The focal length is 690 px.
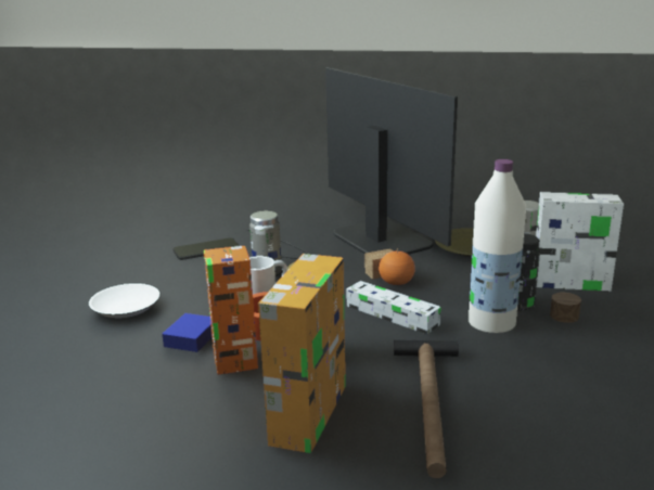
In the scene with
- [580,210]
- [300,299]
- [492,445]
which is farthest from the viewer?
[580,210]

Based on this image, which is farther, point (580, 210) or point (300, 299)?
point (580, 210)

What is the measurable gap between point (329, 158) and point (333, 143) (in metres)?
0.052

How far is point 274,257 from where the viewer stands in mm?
1471

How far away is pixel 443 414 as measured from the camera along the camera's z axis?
1.020 m

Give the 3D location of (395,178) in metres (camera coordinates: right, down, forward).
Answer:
(0.156, -0.153, 1.568)

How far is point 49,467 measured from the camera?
946 millimetres

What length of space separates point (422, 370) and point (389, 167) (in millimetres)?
614

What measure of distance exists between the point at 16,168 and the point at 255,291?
1384 millimetres

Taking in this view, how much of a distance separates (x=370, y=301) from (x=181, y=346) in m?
0.355

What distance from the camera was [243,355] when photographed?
3.741 feet

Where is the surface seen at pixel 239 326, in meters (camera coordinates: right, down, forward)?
(-0.141, 0.132, 1.120)

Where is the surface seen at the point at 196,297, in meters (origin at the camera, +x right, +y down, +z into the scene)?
(-0.263, 0.107, 1.414)

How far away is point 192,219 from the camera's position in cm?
185.3

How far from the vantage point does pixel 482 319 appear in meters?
1.244

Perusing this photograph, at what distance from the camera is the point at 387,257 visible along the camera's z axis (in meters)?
1.420

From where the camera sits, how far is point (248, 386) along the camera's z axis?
1.109 meters

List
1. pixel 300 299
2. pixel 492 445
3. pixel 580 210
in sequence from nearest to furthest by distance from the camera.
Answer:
pixel 300 299, pixel 492 445, pixel 580 210

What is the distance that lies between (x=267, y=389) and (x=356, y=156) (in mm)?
885

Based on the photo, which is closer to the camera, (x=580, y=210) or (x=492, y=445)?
(x=492, y=445)

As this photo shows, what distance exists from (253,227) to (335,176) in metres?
0.428

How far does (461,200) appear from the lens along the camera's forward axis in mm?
1959
